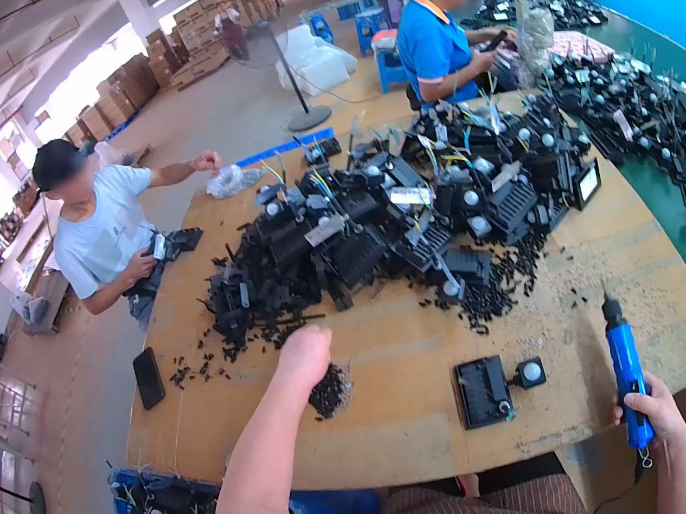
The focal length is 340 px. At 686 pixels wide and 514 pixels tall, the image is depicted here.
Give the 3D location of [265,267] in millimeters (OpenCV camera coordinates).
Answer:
(-161, 22, 681)

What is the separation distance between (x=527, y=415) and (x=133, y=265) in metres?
1.160

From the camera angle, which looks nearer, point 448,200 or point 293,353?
point 293,353

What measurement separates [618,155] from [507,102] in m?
0.370

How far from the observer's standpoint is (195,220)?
3.287 feet

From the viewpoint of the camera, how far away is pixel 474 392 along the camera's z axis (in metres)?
0.437

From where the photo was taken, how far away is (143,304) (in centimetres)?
110.3

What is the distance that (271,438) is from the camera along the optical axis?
36.0 centimetres

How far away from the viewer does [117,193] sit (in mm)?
1009

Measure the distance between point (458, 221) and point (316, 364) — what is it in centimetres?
39.5

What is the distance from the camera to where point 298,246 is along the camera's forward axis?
0.649m

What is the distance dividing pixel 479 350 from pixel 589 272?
0.253m

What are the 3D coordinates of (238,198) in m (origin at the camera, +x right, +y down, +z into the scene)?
(-0.325, -0.179, 0.994)

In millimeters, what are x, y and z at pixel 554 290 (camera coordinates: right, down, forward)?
(362, 62, 493)

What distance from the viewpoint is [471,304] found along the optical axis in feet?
1.769

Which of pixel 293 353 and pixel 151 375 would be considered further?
pixel 151 375

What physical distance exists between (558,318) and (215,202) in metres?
0.994

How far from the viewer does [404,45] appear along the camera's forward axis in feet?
3.292

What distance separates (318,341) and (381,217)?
27.0cm

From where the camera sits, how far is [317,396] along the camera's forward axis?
534 mm
